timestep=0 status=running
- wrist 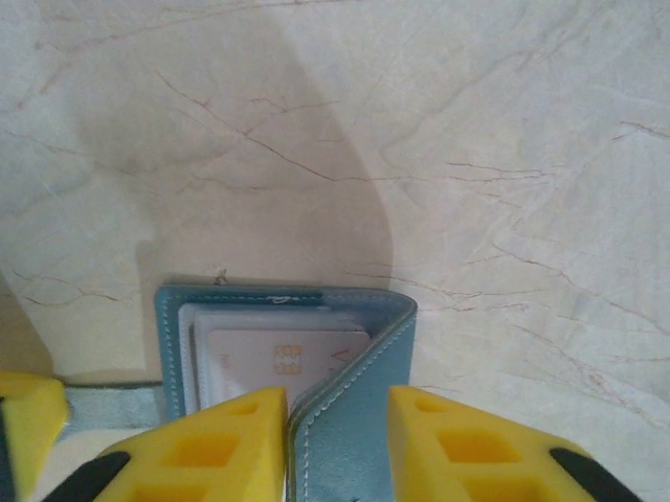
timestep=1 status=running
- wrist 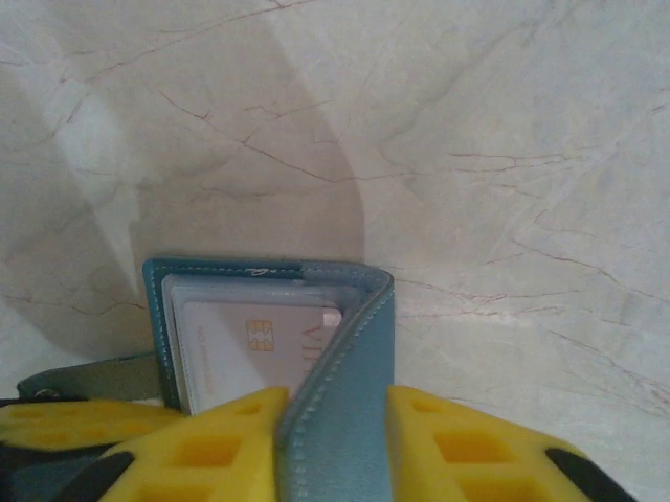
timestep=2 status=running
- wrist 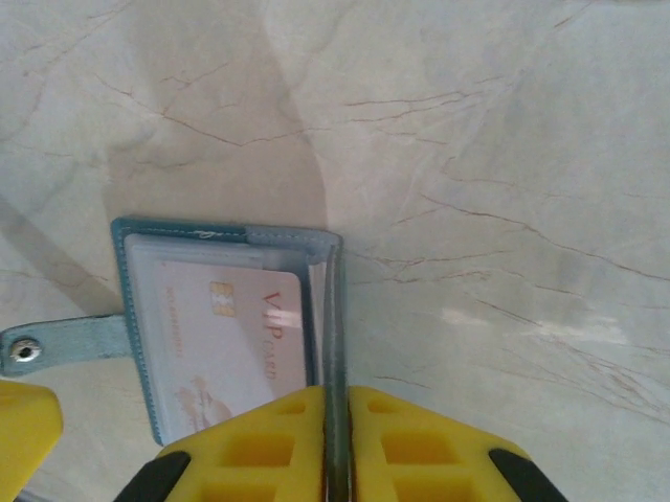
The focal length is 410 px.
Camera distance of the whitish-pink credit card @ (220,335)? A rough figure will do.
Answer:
5 inches.
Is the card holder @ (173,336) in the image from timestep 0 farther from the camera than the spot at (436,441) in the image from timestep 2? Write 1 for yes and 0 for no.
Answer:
1
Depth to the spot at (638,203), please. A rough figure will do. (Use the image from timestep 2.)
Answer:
4 inches.
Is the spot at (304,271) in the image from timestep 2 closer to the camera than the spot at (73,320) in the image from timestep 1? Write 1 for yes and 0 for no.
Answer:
1
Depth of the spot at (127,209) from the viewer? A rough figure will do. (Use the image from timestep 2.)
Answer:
6 inches.
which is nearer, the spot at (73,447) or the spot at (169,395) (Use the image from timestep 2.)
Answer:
The spot at (169,395).
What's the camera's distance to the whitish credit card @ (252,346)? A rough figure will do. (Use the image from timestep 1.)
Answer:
5 inches.
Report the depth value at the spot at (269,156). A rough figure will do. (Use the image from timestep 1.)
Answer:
5 inches.
